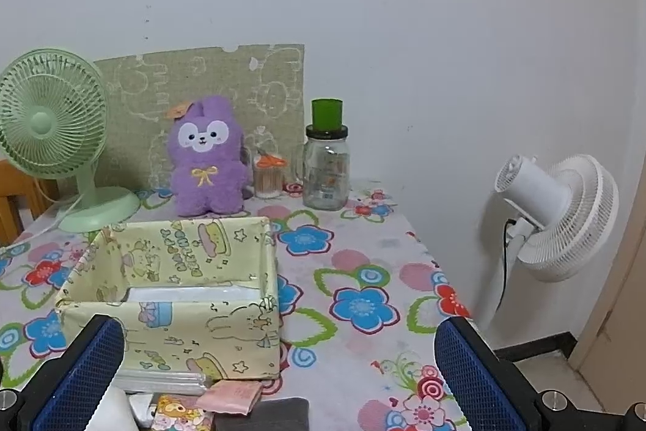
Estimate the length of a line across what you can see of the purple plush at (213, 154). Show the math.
Physical size ≈ 12.3 cm
Edges: (171, 158), (240, 153)
Apparent size = √((240 − 171)² + (158 − 153)²) = 69 px
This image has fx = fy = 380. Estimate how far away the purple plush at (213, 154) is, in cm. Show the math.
Depth = focal length × physical size ÷ apparent size = 380 × 12.3 ÷ 69 = 67.7 cm
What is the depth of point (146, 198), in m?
0.726
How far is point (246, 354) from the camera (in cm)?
30.5
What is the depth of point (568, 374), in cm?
99.2
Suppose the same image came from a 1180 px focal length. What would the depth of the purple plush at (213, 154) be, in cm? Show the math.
Depth = focal length × physical size ÷ apparent size = 1180 × 12.3 ÷ 69 = 210.3 cm
